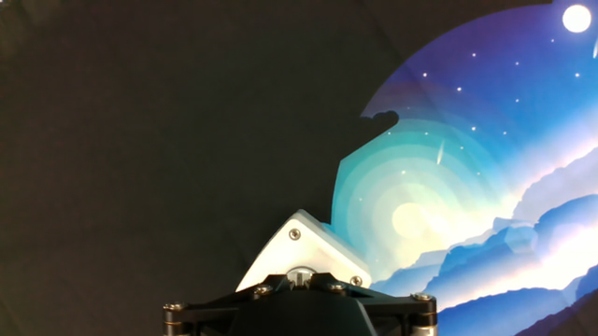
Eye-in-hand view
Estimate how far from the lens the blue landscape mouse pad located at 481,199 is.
0.350 m or so.
